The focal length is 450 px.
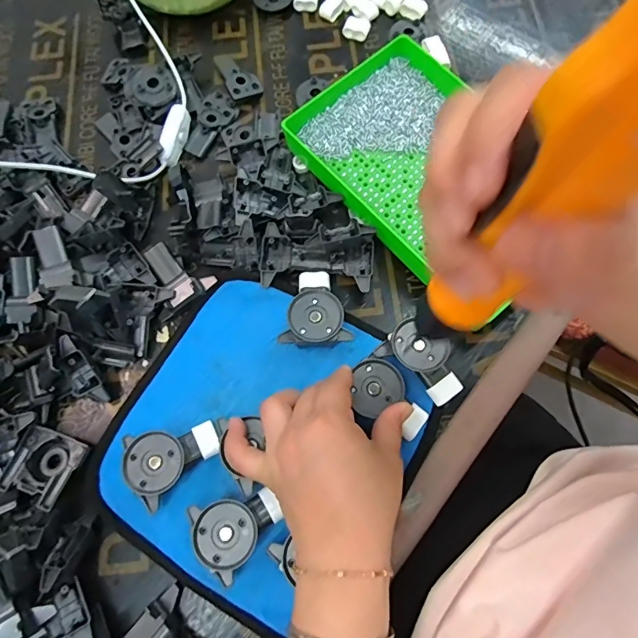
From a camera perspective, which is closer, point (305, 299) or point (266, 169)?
point (305, 299)

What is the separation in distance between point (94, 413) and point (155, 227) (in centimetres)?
17.4

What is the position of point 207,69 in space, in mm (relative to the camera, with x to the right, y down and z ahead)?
(-116, -260, 471)

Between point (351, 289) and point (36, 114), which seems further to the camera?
point (36, 114)

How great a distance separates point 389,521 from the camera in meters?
0.256

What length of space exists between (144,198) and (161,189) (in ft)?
0.070

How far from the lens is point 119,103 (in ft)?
1.480

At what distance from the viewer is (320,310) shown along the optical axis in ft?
1.161

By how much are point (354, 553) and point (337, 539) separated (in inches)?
0.44

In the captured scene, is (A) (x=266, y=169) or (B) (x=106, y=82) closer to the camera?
(A) (x=266, y=169)

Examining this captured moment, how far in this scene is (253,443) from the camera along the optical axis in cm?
32.5

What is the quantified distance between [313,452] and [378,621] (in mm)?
90

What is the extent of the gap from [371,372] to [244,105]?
0.299 m

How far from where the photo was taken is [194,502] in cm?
33.6

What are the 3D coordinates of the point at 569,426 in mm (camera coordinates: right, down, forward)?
(330, 141, 595)

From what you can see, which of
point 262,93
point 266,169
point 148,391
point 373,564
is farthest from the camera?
point 262,93

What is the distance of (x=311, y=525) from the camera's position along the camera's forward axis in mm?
256

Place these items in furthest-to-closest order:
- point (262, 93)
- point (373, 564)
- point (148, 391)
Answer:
point (262, 93), point (148, 391), point (373, 564)

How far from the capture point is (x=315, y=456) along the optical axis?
26.1 centimetres

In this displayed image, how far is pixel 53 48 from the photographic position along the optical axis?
1.594ft

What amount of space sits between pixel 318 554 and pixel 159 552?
0.467 feet

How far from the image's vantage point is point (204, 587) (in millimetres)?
316

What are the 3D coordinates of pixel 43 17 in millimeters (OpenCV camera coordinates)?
(-305, -334, 501)
